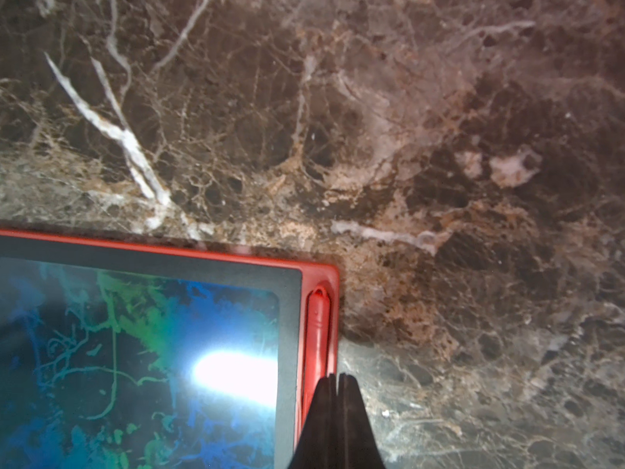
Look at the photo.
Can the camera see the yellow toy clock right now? no
